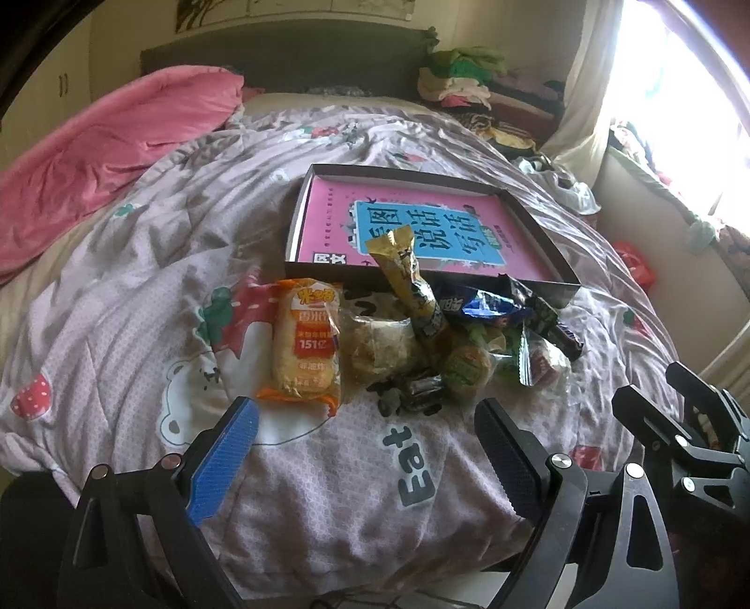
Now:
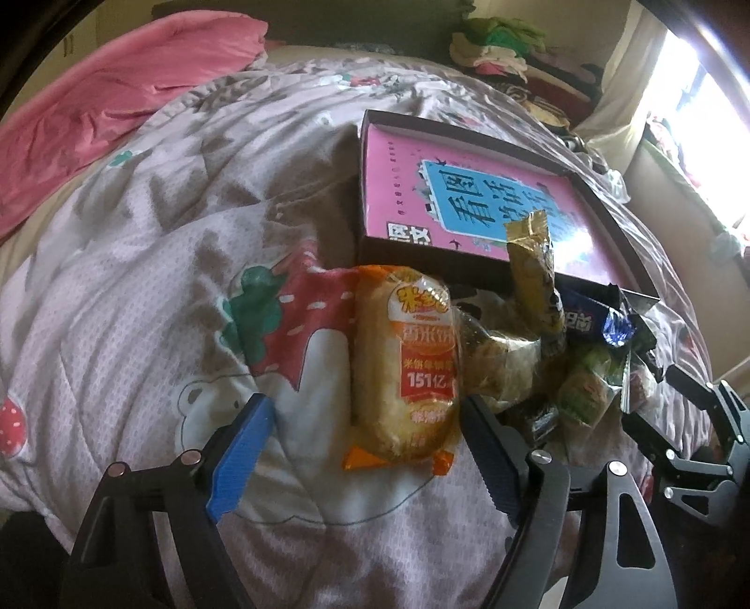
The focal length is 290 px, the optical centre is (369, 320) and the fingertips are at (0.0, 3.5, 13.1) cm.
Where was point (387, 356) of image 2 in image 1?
[287, 331]
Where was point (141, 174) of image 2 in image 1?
[141, 224]
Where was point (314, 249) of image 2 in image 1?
[256, 274]
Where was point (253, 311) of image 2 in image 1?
[216, 314]
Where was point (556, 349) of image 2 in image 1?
[433, 328]
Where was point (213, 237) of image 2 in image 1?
[194, 269]
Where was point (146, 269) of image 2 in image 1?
[149, 290]
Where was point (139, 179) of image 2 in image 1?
[140, 228]
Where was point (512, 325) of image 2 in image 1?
[396, 314]
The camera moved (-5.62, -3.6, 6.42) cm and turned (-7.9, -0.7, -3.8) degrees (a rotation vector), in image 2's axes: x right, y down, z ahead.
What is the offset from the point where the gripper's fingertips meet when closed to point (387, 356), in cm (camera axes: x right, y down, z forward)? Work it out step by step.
Same point in image 1: (287, 331)
Lens distortion: small
Corrected for the turn = (287, 331) rotated by (7.9, 0.7, 3.8) degrees = (291, 286)
Parallax in x = 291 - 387 = -96 px
Pixels from centre = 291 - 369 = -78 px
Depth = (focal length * move right - pixels from centre * move ahead) / parallax = (290 * (-5.62) - (-78) * 6.42) / (-96) = (-1629.8 - (-500.76)) / (-96) = -1129.04 / (-96) = 11.8 cm
Right of the camera = (x - centre x) * depth / focal length = (387 - 369) * 11.8 / 290 = 0.7 cm
Down from the camera = (y - centre y) * depth / focal length = (356 - 320) * 11.8 / 290 = 1.5 cm
Offset = (right, down, depth) - fingertips = (0.7, 1.5, 11.8) - (0.0, 3.5, 13.1) = (0.7, -2.0, -1.3) cm
Between the fingers? no
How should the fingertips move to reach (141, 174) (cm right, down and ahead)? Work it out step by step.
Same point in image 1: (141, 224)
Lens distortion: too large to triangulate
Estimated depth ≈ 17.0 cm
Right of the camera ≈ -20.0 cm
Down from the camera ≈ -12.8 cm
Offset = (right, down, depth) - fingertips = (-20.0, -12.8, 17.0) - (0.0, 3.5, 13.1) = (-20.0, -16.3, 3.9) cm
Between the fingers? no
